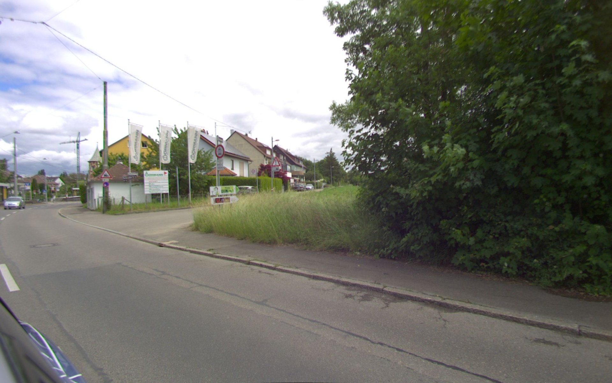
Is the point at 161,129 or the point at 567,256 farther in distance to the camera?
the point at 161,129

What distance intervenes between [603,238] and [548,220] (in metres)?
0.68

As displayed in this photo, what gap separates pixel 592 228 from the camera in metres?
4.48

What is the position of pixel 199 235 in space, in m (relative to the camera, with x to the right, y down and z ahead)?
(-3.55, 1.53, 11.04)

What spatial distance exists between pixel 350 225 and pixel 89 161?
70478 millimetres

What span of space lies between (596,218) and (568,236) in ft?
1.88

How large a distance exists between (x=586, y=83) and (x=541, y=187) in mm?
1493

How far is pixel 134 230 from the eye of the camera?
13598 mm

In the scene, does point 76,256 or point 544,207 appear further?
point 76,256

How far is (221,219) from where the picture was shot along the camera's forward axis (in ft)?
36.2

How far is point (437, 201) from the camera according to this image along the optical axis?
571 centimetres

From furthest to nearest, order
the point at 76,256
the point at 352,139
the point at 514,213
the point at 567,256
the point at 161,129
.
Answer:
the point at 161,129
the point at 76,256
the point at 352,139
the point at 514,213
the point at 567,256

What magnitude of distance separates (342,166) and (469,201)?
2.61 meters

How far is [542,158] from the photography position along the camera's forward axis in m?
4.69

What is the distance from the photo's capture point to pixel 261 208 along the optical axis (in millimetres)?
11267

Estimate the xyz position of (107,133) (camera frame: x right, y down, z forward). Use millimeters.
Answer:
(-15030, -4277, 24699)

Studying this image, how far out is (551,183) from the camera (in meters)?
4.71

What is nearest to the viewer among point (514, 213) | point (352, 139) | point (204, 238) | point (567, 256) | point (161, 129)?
point (567, 256)

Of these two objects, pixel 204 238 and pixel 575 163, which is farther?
pixel 204 238

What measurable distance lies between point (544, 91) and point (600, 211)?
6.63 ft

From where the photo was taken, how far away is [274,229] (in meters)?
9.00

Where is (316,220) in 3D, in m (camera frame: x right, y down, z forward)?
(0.41, 0.81, 8.85)

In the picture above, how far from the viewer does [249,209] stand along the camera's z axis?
37.4 feet
